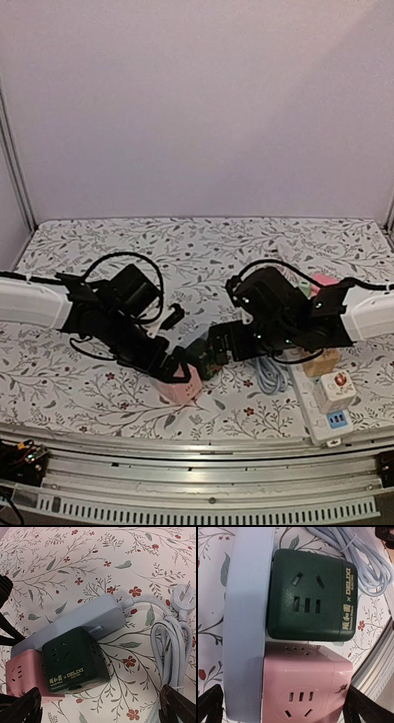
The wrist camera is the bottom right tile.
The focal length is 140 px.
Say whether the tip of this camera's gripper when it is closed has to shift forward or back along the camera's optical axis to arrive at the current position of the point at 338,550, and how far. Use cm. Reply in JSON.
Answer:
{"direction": "forward", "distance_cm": 7.1}

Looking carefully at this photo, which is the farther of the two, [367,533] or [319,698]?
[367,533]

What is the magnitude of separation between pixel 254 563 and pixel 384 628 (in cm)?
27.1

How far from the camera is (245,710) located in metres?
0.080

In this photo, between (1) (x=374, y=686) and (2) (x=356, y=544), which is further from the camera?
(1) (x=374, y=686)

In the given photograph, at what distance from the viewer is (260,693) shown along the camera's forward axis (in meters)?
0.079

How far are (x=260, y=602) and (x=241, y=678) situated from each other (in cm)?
4.9

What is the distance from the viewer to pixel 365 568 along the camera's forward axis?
165mm

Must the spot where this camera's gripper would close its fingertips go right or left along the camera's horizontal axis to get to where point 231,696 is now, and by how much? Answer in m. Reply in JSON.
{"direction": "left", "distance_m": 0.033}

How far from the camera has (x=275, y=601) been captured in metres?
0.075

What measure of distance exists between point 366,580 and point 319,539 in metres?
0.093

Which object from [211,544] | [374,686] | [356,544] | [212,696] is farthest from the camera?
[374,686]

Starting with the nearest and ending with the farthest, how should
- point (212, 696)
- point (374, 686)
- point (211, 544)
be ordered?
point (212, 696)
point (211, 544)
point (374, 686)

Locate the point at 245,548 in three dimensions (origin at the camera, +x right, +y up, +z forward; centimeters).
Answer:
(-3.0, 4.7, 7.3)

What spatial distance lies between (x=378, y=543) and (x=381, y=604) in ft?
0.372

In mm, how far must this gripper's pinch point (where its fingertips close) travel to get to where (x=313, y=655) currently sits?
37

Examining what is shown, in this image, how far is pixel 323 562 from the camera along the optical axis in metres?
0.078

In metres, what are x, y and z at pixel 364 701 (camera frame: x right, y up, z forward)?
(0.043, -0.047, 0.071)

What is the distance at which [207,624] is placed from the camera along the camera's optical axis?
0.334 feet

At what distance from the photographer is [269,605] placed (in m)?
0.079

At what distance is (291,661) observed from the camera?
8.0 centimetres

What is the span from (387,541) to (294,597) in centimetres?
11.8

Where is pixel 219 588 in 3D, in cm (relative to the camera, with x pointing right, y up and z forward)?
(-6.5, 3.1, 10.4)

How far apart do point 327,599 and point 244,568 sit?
0.053 m

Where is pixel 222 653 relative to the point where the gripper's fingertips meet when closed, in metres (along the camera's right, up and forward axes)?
(-0.057, 0.025, 0.017)

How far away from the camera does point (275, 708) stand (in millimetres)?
77
